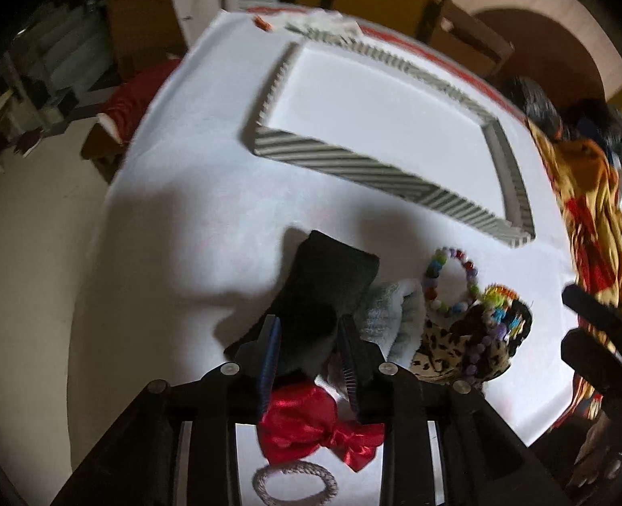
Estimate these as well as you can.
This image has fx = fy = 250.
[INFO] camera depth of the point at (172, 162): 176 mm
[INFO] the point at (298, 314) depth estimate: 139 mm
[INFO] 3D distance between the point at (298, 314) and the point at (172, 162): 161 mm
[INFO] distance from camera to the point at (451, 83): 344 mm
